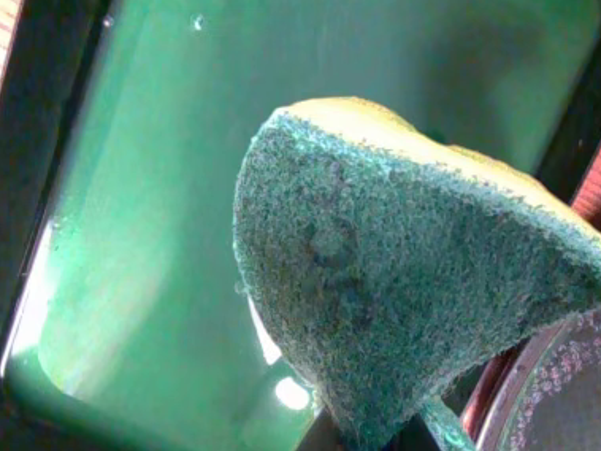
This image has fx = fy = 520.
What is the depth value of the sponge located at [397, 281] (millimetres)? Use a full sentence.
Looking through the camera, the sponge located at [397, 281] is about 75 mm away.
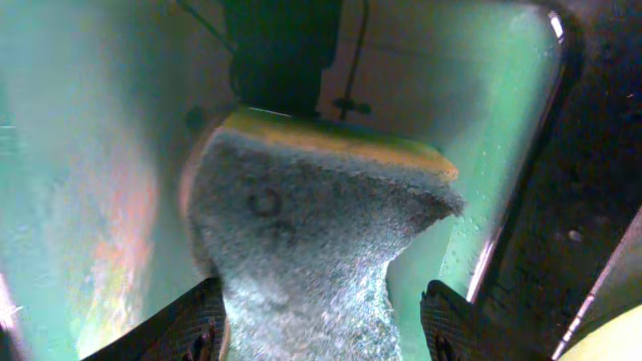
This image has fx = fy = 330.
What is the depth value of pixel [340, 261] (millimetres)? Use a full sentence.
Looking through the camera, pixel [340, 261] is about 84 mm away.
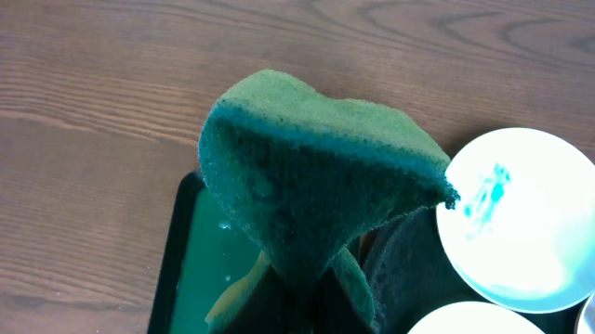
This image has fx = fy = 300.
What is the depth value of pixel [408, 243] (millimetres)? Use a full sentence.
Looking through the camera, pixel [408, 243] is about 329 mm away.
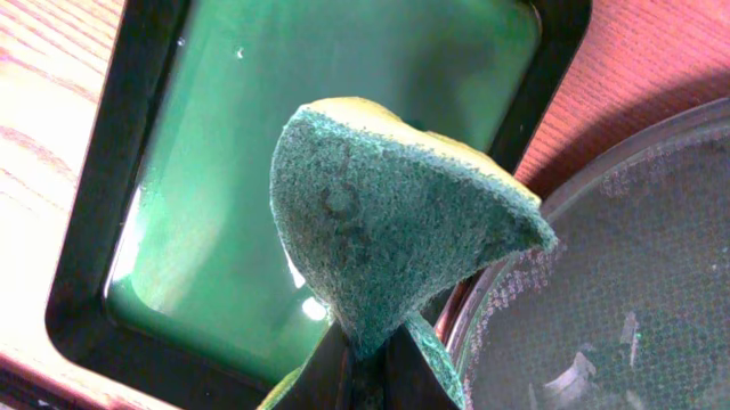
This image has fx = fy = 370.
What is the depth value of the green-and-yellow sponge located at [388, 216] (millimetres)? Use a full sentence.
Looking through the camera, the green-and-yellow sponge located at [388, 216] is about 77 mm away.
